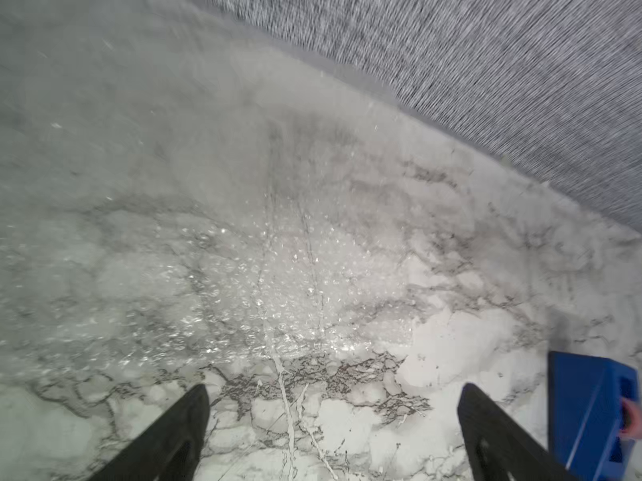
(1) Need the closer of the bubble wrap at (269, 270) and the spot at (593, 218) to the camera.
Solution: bubble wrap at (269, 270)
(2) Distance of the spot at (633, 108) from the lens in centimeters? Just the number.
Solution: 30.9
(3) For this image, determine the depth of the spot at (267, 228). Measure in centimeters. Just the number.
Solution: 23.9
